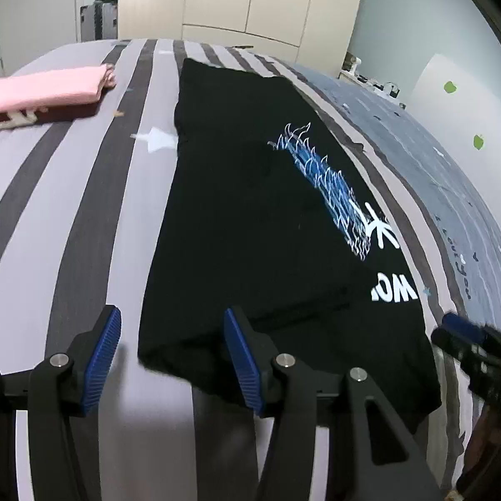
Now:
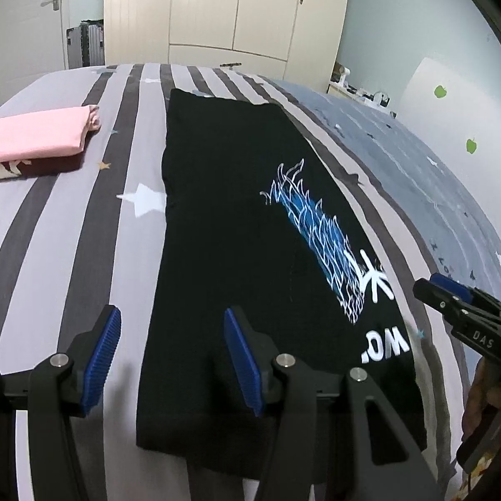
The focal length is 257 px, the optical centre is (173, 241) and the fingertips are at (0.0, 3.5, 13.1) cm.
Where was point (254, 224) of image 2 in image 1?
[262, 162]
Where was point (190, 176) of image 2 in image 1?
[201, 123]
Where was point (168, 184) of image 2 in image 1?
[180, 129]
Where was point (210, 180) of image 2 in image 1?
[220, 128]
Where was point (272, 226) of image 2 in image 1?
[279, 169]
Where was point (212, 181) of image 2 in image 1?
[222, 128]
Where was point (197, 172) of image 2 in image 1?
[207, 121]
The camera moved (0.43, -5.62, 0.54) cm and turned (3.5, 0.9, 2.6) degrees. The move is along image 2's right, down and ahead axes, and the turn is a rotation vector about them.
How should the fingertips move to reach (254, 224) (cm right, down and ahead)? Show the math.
Match in image 1: (262, 162)
Lens distortion: too large to triangulate
Depth ≈ 26.0 cm
Right of the camera ≈ 8.6 cm
Down from the camera ≈ -1.7 cm
Offset = (right, down, depth) − fingertips = (8.6, -1.7, 26.0) − (0.0, 3.5, 13.1) = (8.6, -5.2, 12.9) cm
Is that point where the fingertips would close? no
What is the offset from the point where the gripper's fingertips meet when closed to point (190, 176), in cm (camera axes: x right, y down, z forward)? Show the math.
Match in image 1: (201, 123)
Lens distortion: too large to triangulate
Depth ≈ 31.5 cm
Right of the camera ≈ 2.2 cm
Down from the camera ≈ -8.1 cm
Offset = (right, down, depth) − fingertips = (2.2, -8.1, 31.5) − (0.0, 3.5, 13.1) = (2.2, -11.6, 18.4) cm
Is that point where the fingertips would close? no
